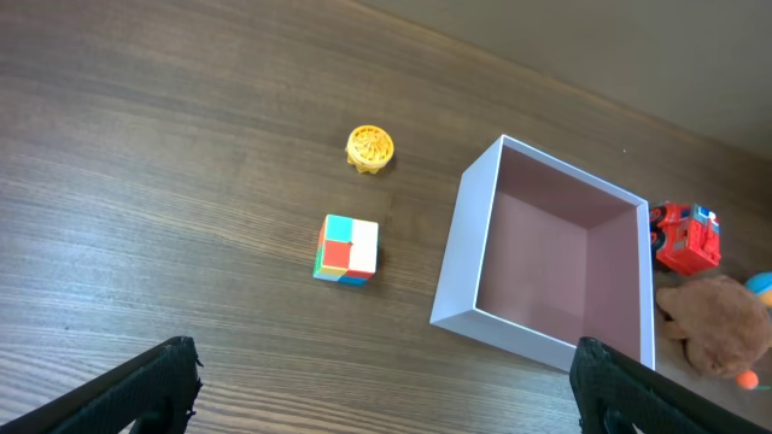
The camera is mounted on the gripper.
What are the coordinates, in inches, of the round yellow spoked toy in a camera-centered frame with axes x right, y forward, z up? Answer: (-0.7, 17.0, 3.2)
